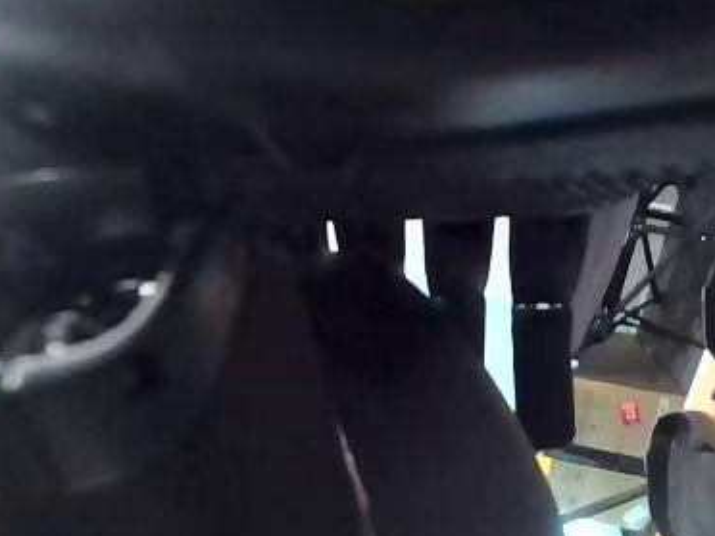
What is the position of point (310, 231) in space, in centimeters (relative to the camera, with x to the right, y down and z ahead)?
(-0.8, -0.6, 9.9)

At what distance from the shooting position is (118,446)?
2.01 inches

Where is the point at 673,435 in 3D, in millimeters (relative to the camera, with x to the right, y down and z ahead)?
(342, 182, 615)

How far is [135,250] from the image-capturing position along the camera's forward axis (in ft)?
0.196

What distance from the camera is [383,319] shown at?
0.088 metres

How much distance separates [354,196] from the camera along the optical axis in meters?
0.067

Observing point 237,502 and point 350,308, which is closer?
point 237,502

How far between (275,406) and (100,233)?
0.025 m

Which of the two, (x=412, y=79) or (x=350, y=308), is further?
(x=350, y=308)

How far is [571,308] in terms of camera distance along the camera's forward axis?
13.0 cm

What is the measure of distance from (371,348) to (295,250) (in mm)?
24

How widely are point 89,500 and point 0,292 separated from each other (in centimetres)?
2.1

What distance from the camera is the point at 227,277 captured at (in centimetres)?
6.0

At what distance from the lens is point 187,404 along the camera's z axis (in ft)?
0.179

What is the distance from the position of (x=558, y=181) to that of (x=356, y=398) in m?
0.038

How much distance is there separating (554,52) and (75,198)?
0.046m

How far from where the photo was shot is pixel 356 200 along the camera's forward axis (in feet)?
0.224

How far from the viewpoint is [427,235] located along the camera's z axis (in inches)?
4.99

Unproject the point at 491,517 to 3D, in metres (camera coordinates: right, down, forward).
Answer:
(0.019, 0.035, 0.078)

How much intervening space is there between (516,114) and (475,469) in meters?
0.048

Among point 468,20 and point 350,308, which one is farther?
point 350,308
